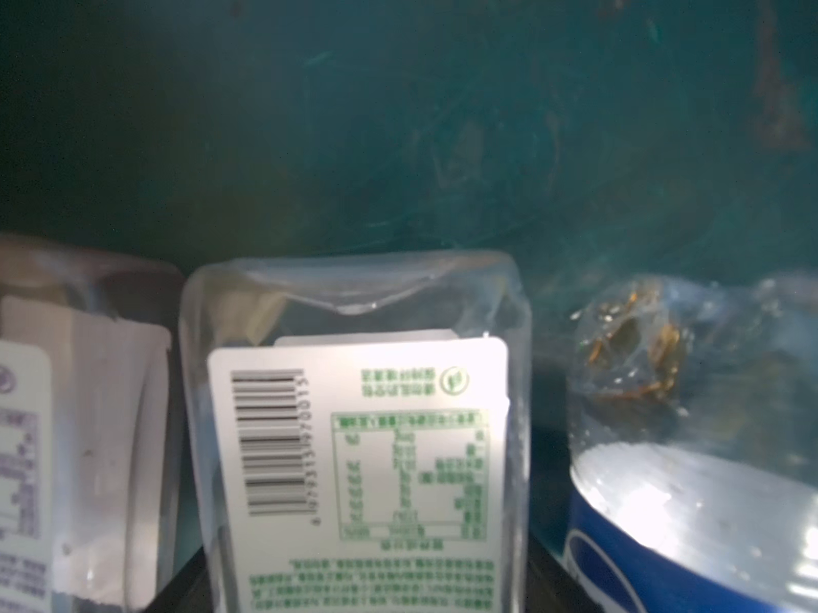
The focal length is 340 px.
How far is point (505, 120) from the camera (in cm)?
9.1
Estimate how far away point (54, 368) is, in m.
0.07
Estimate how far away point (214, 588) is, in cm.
6.8
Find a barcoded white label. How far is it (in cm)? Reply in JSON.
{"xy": [364, 432], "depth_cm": 6.2}
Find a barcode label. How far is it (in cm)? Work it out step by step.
Location: (272, 403)
Edge pixels: (268, 370), (281, 514)
Size in pixels = √((281 - 268)² + (514 - 370)²) = 145 px
True size ≈ 2.6 cm
Depth = focal length × true size / size in pixels = 340 × 2.6 / 145 = 6.1 cm
